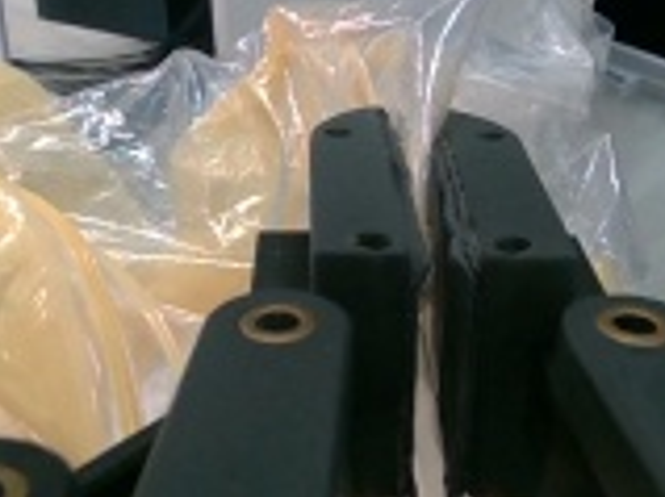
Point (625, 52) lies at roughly 335 millimetres from the camera.
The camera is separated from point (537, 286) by 84 millimetres.
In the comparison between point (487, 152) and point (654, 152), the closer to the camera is point (487, 152).
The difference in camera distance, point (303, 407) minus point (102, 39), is -2214 millimetres.
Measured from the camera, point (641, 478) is 62 millimetres away.
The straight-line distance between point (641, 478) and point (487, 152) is 53 millimetres.
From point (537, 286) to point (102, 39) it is 2339 millimetres.
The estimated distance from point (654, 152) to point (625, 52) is 39 millimetres.
